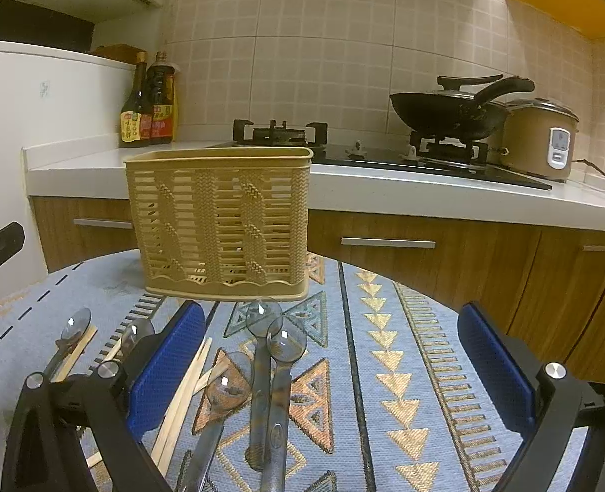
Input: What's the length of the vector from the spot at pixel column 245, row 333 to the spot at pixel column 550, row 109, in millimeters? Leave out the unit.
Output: 949
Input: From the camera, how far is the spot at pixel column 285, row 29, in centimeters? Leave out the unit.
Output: 81.3
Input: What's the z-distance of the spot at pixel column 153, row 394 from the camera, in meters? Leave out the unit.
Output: 0.072
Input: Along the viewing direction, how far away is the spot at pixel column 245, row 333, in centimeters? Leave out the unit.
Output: 26.5
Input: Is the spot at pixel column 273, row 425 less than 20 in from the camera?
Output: Yes.
